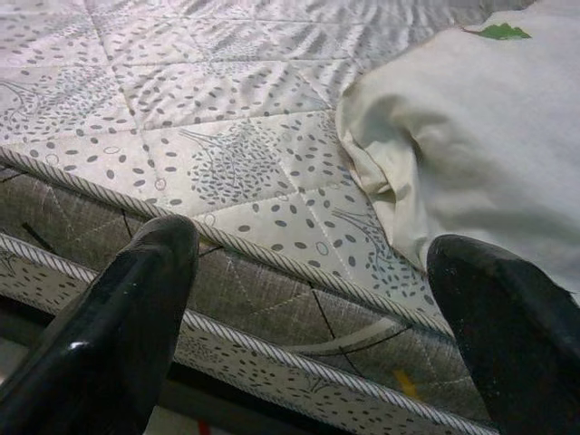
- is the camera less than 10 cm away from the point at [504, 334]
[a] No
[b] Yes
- [b]
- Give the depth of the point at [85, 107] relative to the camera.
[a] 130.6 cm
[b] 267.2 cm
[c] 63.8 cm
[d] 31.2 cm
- [d]
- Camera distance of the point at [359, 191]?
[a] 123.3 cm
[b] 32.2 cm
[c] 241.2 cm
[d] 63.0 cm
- [b]
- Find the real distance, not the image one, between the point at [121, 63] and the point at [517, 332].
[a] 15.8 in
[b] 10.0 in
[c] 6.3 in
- [a]
